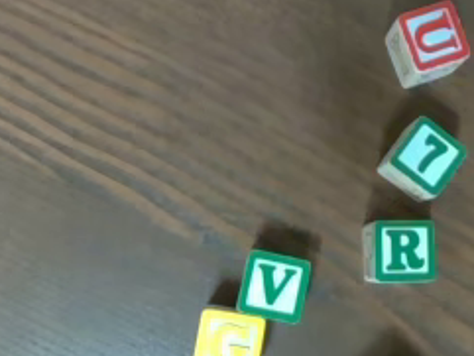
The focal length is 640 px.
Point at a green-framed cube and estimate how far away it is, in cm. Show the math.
Pixel: (278, 274)
Opposite edges: (268, 317), (282, 255)
Apparent size = √((282 - 268)² + (317 - 255)²) = 64 px
Physical size ≈ 3.0 cm
Distance from the camera = focal length · physical size / apparent size = 640 · 3.0 / 64 = 30.0 cm
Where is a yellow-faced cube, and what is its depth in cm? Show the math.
Pixel: (227, 351)
Opposite edges: (196, 339), (260, 350)
Apparent size = √((260 - 196)² + (350 - 339)²) = 65 px
Physical size ≈ 3.0 cm
Distance from the camera = focal length · physical size / apparent size = 640 · 3.0 / 65 = 29.5 cm
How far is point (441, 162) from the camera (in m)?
0.314
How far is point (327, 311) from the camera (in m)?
0.336
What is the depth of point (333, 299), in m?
0.337
